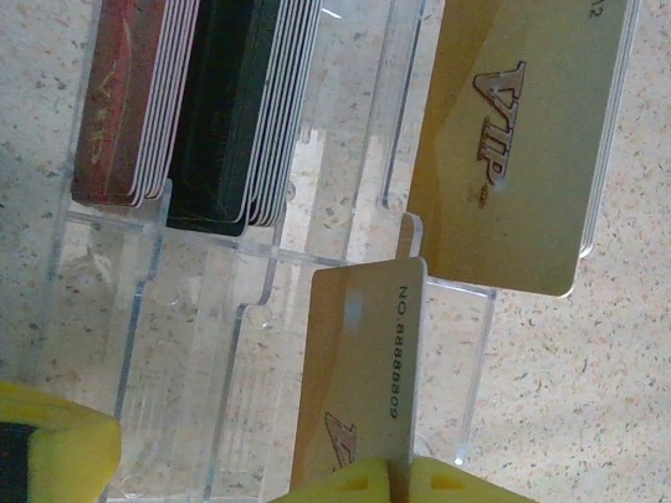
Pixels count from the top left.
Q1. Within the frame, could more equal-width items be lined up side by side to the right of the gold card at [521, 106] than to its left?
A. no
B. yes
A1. A.

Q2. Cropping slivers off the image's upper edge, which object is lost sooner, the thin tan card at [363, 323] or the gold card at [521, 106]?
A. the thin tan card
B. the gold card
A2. B.

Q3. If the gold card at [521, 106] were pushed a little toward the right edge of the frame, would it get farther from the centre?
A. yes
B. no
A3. A.

